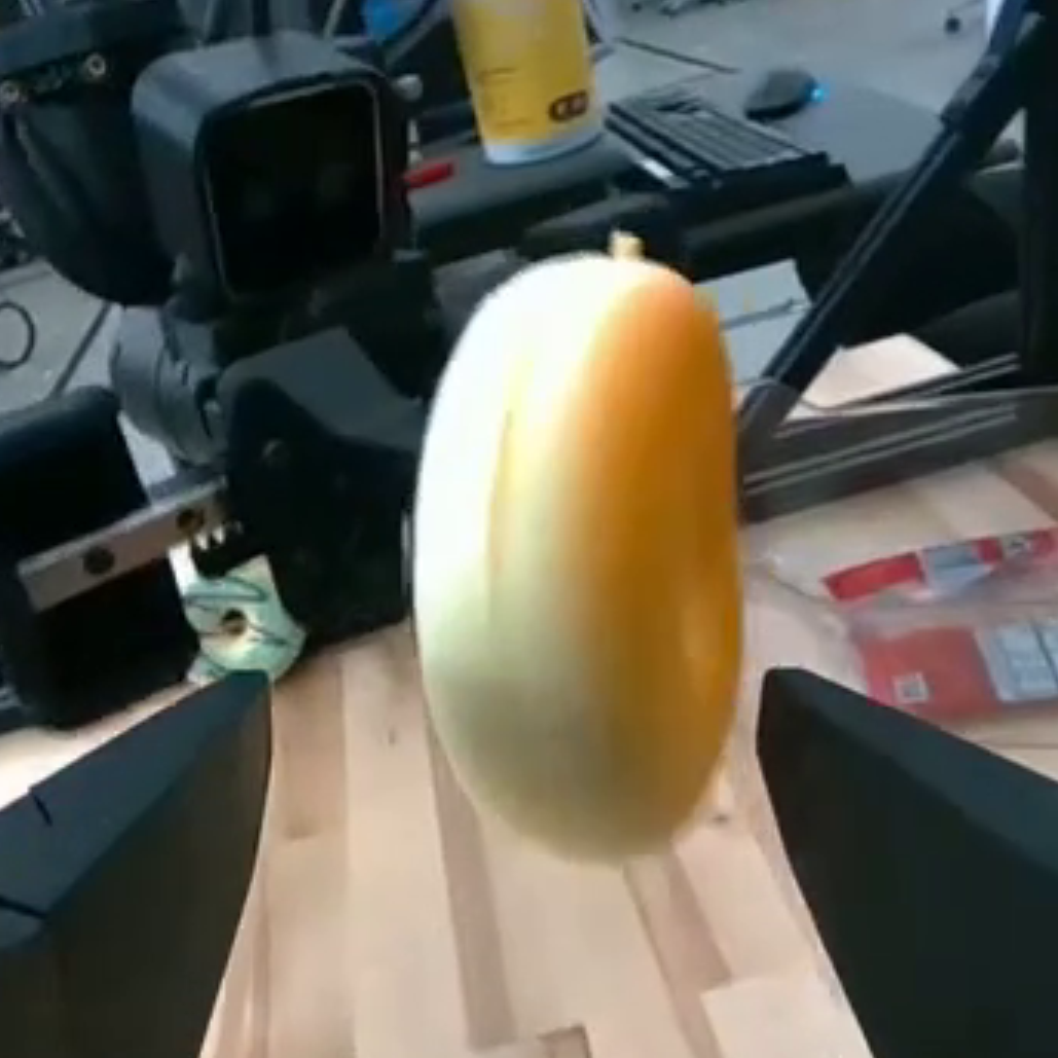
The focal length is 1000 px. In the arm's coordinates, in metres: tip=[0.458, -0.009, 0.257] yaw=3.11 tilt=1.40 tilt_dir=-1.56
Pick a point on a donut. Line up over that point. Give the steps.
Donut: pixel (584, 553)
Where the gripper would land: (547, 784)
Offset right in the picture ≈ 0.011 m
Offset up in the picture ≈ 0.010 m
Picture right, in the arm's axes = (cos(yaw), sin(yaw)) = (cos(3.11), sin(3.11)) = (-1.000, 0.032)
Picture up, in the arm's axes = (-sin(yaw), cos(yaw)) = (-0.032, -1.000)
Move = offset right · picture right + offset up · picture up = 0.011 · (-1.000, 0.032) + 0.010 · (-0.032, -1.000) = (-0.011, -0.010) m
Goal = tip + move = (0.458, -0.009) + (-0.011, -0.010) = (0.447, -0.019) m
Length of the move = √((-0.011)² + (-0.010)²) = 0.015 m
Lined up before the move (within 0.02 m)? 0.015 < 0.02, so yes
